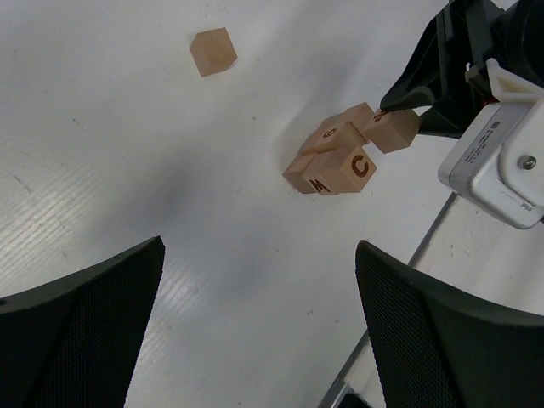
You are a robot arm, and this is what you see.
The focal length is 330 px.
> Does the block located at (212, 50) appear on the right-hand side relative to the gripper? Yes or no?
No.
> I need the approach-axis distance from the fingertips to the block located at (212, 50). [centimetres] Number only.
21.6
